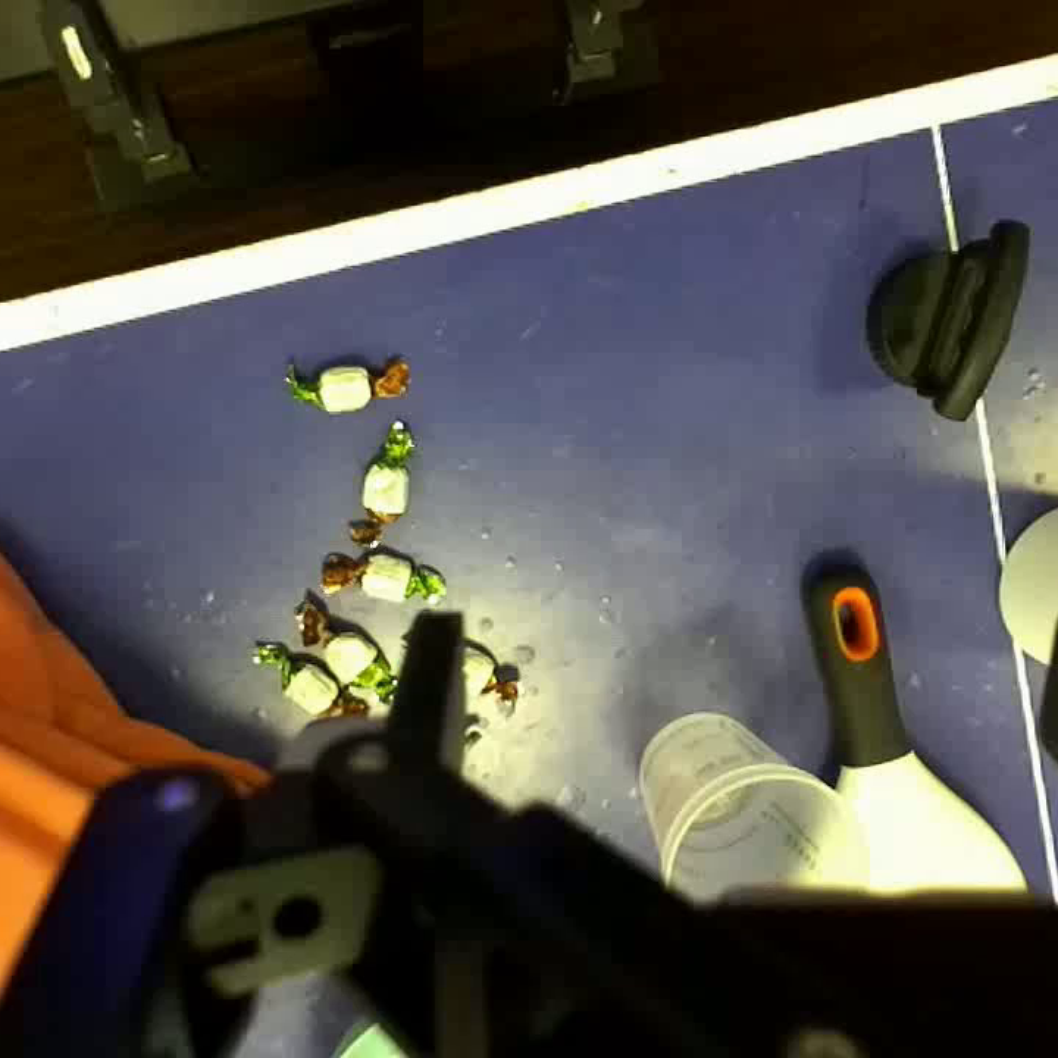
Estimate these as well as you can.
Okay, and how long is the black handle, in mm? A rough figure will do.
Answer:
Approximately 111 millimetres.
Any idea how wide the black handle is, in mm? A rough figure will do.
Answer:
Approximately 37 millimetres.
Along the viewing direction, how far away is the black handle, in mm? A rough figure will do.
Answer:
Approximately 560 millimetres.
